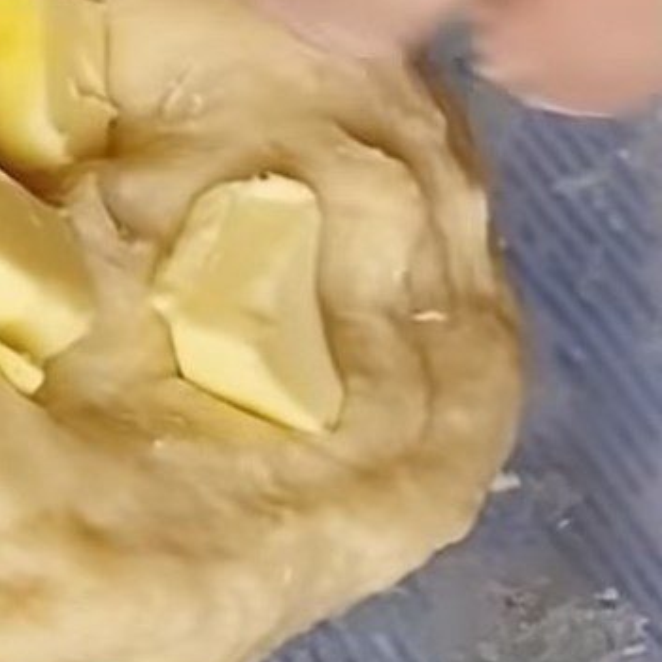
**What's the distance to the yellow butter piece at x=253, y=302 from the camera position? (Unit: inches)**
21.3

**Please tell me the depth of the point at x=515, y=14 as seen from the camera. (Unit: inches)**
17.4

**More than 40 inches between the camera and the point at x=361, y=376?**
no

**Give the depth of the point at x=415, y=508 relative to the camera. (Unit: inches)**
21.5

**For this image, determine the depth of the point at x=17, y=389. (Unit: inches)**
21.0

